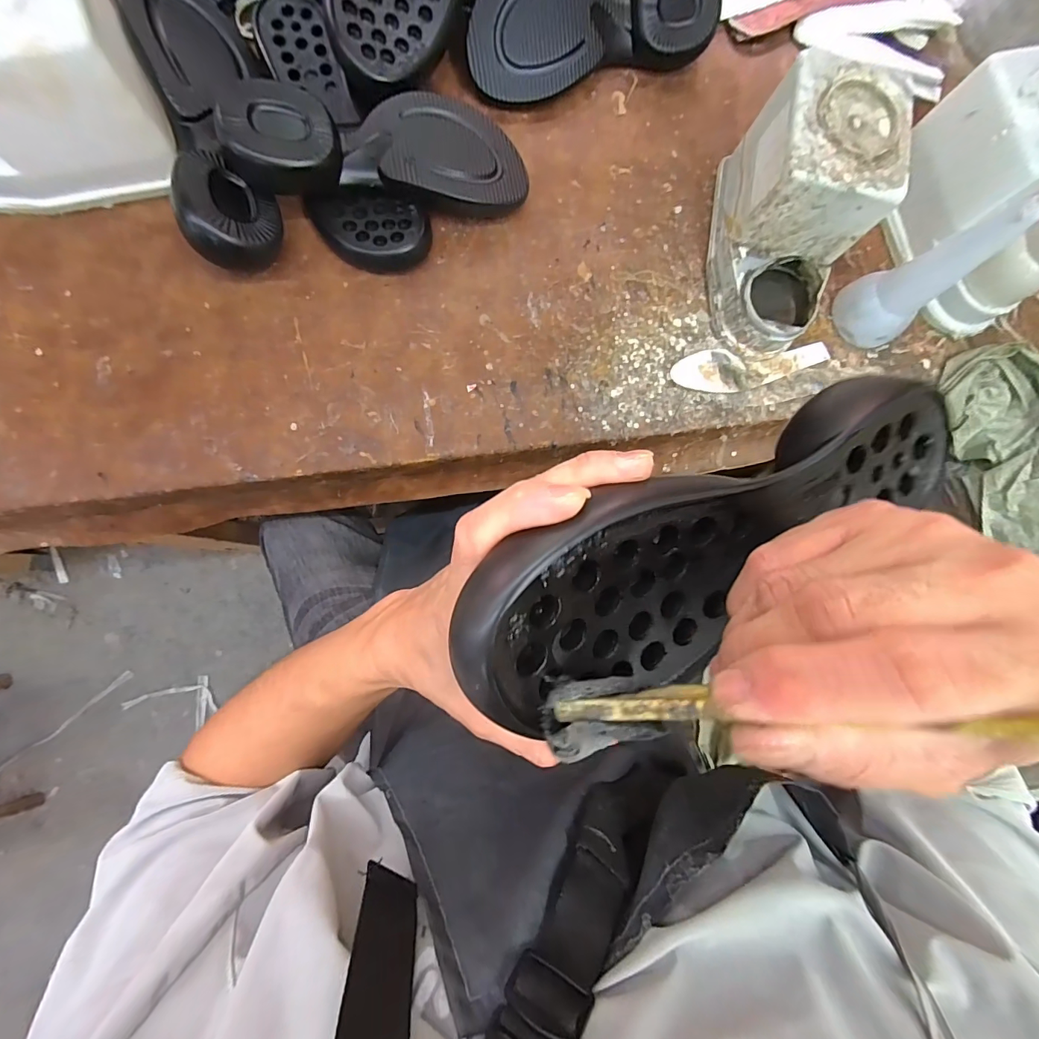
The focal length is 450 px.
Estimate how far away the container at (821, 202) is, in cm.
39.9
